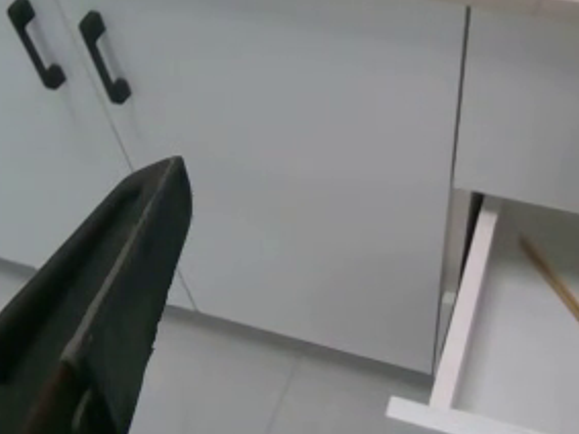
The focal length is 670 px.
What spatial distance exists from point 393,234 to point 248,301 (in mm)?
331

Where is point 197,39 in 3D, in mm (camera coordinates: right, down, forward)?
(-82, -161, 622)

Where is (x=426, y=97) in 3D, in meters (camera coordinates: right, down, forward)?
(0.119, -0.105, 0.573)

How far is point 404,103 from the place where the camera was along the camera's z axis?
23.20 inches

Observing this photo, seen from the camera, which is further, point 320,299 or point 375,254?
point 320,299

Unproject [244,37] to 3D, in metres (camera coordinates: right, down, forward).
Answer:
(-0.038, -0.158, 0.598)

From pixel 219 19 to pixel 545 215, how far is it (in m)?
0.479

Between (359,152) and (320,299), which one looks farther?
(320,299)

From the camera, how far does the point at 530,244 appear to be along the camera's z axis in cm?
80.0

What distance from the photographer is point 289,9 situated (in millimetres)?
553

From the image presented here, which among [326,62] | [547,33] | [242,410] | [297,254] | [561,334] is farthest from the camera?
[242,410]

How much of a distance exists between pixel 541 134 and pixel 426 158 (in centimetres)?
11.7

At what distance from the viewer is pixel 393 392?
1.092 meters

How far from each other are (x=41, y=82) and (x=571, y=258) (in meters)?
0.640

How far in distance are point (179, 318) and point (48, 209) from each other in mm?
329

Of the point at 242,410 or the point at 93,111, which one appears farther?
the point at 242,410

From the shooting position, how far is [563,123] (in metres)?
0.539

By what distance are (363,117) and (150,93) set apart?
0.229m

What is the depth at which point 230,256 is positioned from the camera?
923 mm

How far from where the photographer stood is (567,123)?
0.538m

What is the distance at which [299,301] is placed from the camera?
3.132 ft

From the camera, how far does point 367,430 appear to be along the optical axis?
1.063 metres

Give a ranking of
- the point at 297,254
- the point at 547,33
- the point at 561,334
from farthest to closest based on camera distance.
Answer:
1. the point at 297,254
2. the point at 561,334
3. the point at 547,33
